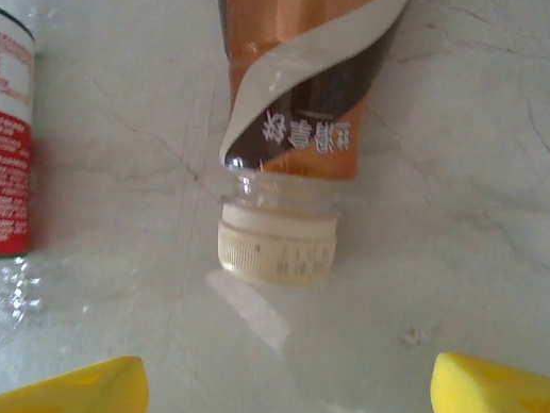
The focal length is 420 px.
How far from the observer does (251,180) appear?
105 millimetres

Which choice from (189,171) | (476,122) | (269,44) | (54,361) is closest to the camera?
(269,44)

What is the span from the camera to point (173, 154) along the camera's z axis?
0.154 meters

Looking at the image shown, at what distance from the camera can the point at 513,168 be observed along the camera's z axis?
109mm

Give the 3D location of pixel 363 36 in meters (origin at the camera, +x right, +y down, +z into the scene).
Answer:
(0.020, -0.038, 0.094)

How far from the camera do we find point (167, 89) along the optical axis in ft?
0.515

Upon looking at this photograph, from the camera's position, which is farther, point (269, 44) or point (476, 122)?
point (476, 122)

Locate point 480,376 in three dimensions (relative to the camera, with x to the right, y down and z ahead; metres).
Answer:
(0.038, 0.031, 0.075)

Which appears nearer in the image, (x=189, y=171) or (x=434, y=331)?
(x=434, y=331)

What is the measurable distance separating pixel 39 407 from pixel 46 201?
0.129 m

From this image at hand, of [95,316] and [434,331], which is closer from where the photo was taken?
[434,331]

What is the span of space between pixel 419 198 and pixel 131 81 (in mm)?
117

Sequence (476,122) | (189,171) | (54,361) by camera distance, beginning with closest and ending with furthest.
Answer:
(476,122), (189,171), (54,361)

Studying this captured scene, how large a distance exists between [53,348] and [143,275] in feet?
0.185

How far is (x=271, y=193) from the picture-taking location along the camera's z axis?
10.8 centimetres

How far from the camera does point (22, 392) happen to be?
7.3 cm

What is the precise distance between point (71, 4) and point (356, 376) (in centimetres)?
18.5

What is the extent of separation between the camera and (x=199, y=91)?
151 millimetres

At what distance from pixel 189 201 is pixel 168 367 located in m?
0.060

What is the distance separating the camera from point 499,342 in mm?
107

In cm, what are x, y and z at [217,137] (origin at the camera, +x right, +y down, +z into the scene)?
(-2.0, -2.4, 14.7)

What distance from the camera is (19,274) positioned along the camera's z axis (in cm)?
18.2

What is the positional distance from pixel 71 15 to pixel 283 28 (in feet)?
0.434
